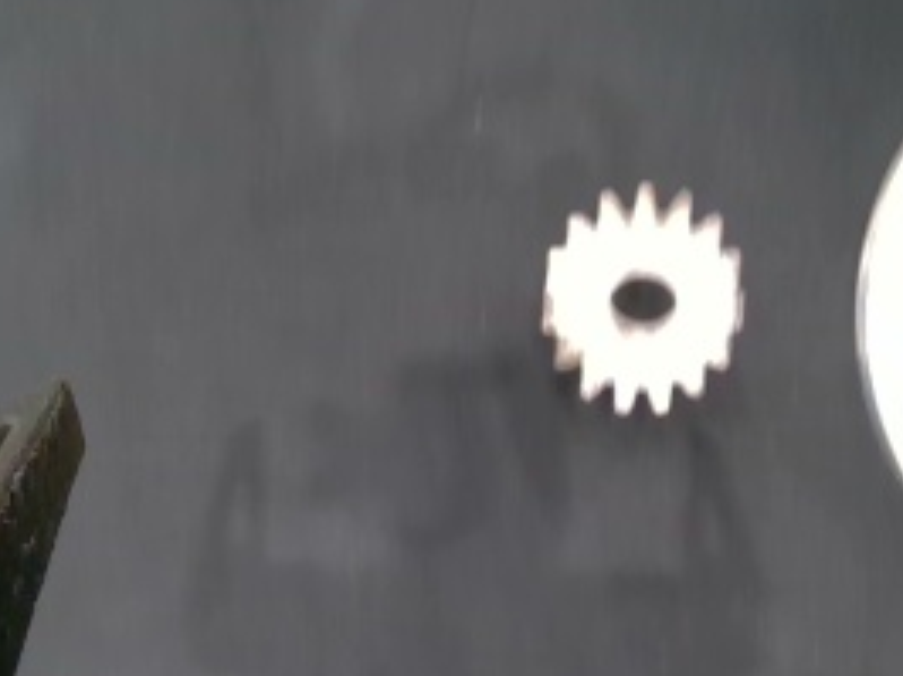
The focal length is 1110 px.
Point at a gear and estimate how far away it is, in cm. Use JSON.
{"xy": [646, 253], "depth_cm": 23.2}
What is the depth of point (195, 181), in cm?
25.5
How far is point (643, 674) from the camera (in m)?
0.27
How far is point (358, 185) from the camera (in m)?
0.26
